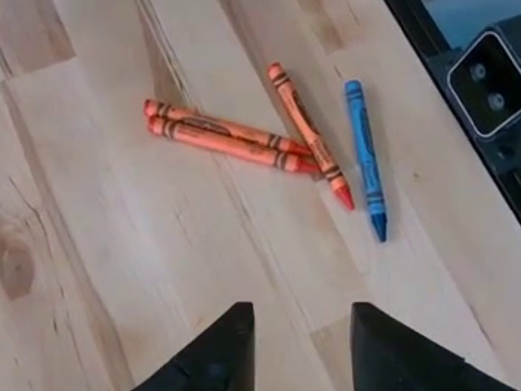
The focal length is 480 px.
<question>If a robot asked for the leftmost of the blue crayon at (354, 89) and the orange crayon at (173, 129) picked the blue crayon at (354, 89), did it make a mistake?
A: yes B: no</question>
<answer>A: yes</answer>
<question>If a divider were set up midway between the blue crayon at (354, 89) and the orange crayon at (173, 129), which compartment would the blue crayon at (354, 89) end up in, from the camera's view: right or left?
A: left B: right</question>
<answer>B: right</answer>
